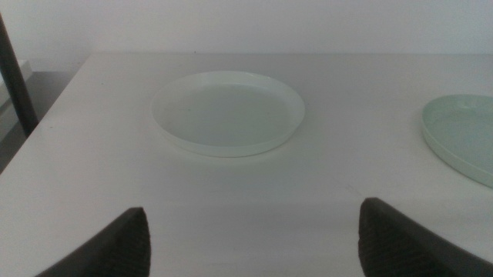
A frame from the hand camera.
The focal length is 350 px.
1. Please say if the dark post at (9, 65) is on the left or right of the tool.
left
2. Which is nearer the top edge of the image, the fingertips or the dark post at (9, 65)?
the dark post at (9, 65)
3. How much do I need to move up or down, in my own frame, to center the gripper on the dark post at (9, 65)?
13 millimeters up
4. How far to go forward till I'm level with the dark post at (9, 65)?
roughly 265 millimeters
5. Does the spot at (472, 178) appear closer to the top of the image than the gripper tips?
yes
